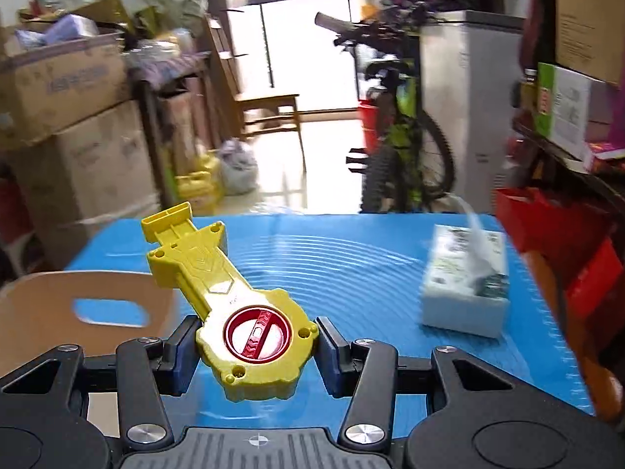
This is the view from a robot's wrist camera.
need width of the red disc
Looks like 2.2 centimetres.

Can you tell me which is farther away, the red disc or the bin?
Farther: the bin

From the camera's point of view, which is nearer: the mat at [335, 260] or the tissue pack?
the tissue pack

